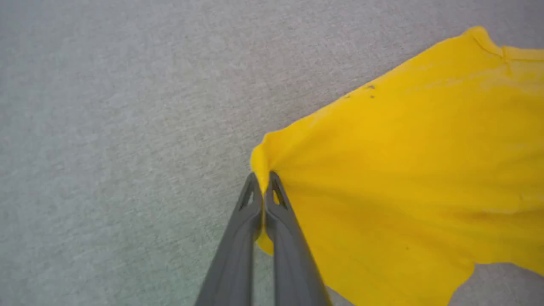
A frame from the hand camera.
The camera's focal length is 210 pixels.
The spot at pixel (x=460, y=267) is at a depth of 4.2 in.
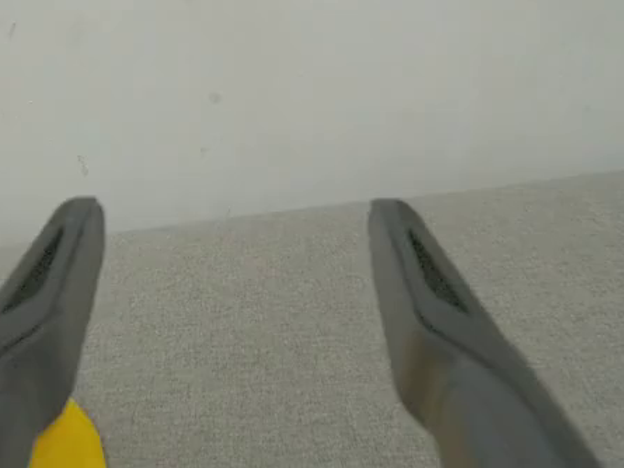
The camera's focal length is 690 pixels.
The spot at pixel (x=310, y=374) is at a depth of 12.6 in.
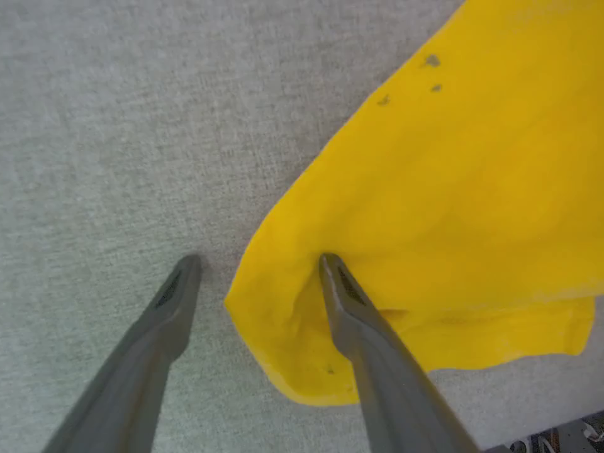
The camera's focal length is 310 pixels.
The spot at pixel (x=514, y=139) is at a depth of 3.9 in.
